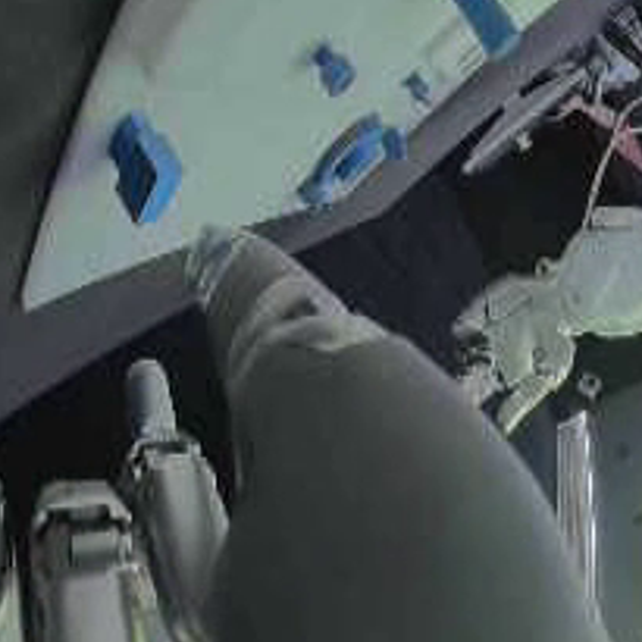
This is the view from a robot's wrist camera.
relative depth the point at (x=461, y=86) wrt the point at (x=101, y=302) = 17.3 cm.
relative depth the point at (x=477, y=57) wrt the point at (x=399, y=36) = 12.3 cm.
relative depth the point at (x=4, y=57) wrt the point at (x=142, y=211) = -4.7 cm.
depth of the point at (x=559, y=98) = 144.0 cm.
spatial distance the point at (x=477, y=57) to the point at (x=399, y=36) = 16.3 cm.
